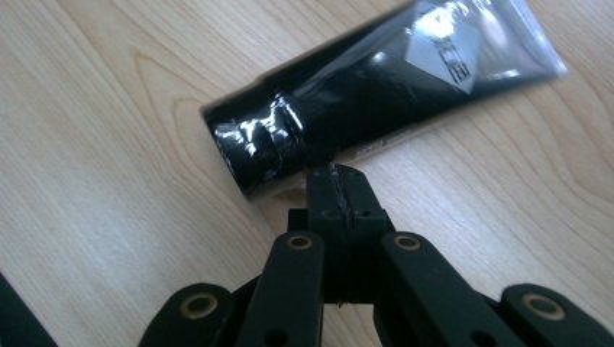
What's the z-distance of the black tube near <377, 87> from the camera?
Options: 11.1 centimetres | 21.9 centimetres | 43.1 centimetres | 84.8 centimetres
11.1 centimetres
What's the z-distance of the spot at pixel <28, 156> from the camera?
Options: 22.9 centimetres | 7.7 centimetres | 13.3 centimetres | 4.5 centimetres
13.3 centimetres
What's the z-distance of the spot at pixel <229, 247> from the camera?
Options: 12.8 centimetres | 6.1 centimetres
12.8 centimetres
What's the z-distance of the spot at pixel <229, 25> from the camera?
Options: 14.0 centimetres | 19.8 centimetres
14.0 centimetres
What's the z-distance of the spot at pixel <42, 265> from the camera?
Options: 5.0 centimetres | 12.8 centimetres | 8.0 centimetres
12.8 centimetres
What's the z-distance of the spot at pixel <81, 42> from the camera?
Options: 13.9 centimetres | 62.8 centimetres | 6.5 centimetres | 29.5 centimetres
13.9 centimetres
